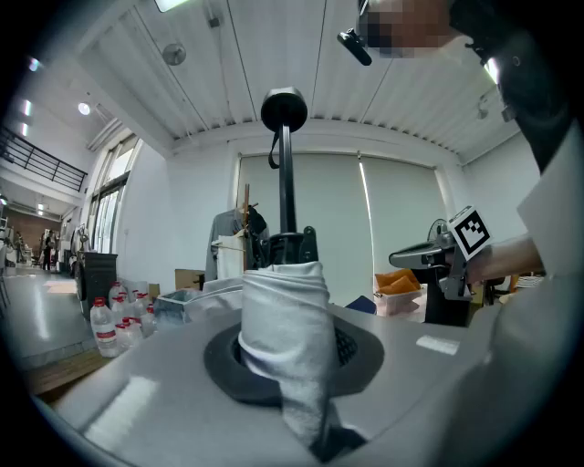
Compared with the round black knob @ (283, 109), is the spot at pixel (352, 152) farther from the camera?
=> Yes
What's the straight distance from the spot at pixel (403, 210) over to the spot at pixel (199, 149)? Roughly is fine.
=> Looks like 10 ft.
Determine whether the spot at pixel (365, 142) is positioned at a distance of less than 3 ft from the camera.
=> No
